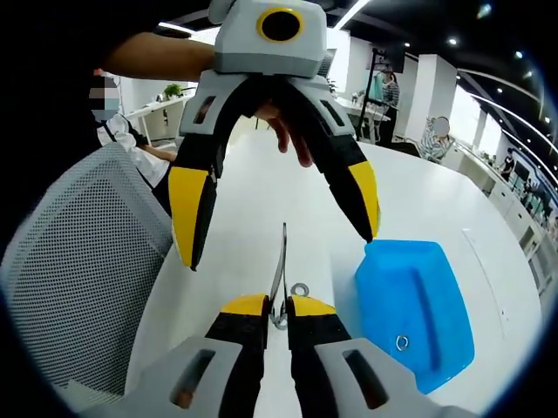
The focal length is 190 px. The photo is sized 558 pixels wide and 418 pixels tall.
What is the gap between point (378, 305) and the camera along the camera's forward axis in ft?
0.433

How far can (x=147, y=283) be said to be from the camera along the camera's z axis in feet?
0.597

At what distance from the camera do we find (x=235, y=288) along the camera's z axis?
0.180 metres

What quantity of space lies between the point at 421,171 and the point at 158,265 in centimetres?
74.0

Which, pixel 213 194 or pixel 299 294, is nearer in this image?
pixel 213 194

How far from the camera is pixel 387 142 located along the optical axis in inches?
74.99

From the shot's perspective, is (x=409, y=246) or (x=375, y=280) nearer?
(x=375, y=280)

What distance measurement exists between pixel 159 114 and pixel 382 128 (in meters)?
3.685

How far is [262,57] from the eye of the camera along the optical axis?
3.48 inches

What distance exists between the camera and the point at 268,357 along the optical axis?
0.417 ft

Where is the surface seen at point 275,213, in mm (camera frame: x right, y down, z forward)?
(-8, 1, 276)

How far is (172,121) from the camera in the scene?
103.11 inches

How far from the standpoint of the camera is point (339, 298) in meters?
0.177

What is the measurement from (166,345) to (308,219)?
246 mm

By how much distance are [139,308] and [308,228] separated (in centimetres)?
25.8

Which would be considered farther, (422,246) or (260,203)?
(260,203)

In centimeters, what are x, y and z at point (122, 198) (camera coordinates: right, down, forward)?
(-19.0, -1.7, 16.1)
